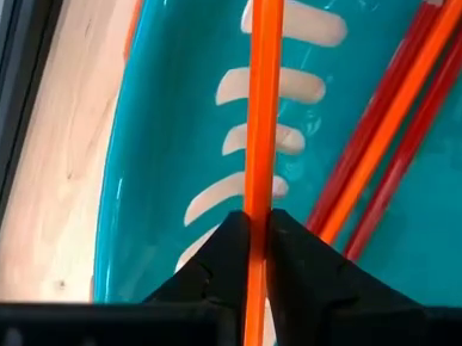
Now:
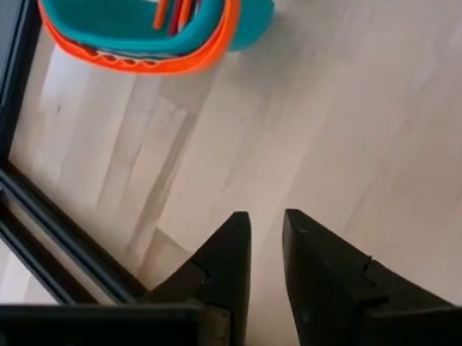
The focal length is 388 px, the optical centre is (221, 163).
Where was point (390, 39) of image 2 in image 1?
out of view
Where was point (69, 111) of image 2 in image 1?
[84, 299]
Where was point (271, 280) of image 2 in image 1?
out of view
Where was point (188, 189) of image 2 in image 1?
out of view
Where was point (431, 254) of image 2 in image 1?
out of view
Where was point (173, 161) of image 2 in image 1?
out of view
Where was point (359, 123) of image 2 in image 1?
out of view
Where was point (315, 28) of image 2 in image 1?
out of view
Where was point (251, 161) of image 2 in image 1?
out of view
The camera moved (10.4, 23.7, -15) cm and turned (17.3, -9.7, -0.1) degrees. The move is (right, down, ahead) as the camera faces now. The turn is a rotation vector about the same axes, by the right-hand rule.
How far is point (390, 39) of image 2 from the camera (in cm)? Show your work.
In image 1: out of view, so can't triangulate
Estimated depth ~ 23.7 cm
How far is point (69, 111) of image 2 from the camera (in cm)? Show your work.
In image 1: (84, 299)
Lens distortion: small
With the camera's turn undone = (84, 299) rotated by (-17.3, 9.7, 0.1) degrees = (138, 440)
Parallax in y = 440 - 111 = 329 px
Pixels from centre = 440 - 163 = 277 px
Depth = (focal length * move down - pixels from centre * move ahead) / parallax = (388 * 23.7 - 277 * (-15)) / 329 = (9195.6 - (-4155)) / 329 = 13350.6 / 329 = 40.6 cm
